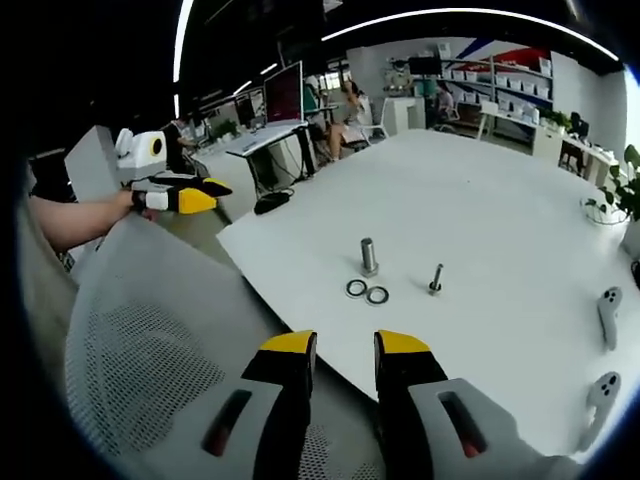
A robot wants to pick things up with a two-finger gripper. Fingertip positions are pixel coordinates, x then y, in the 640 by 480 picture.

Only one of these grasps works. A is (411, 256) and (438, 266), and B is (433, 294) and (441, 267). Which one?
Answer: B

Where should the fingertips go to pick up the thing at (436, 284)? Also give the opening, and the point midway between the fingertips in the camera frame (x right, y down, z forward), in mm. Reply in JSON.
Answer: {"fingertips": [[424, 274], [450, 284]], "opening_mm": 43, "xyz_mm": [144, 58, 281]}

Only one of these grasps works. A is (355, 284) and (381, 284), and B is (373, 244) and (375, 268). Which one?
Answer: B

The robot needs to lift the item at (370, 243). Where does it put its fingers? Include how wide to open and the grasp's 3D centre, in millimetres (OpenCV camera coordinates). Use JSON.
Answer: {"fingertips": [[358, 256], [378, 255]], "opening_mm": 32, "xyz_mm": [48, 26, 331]}

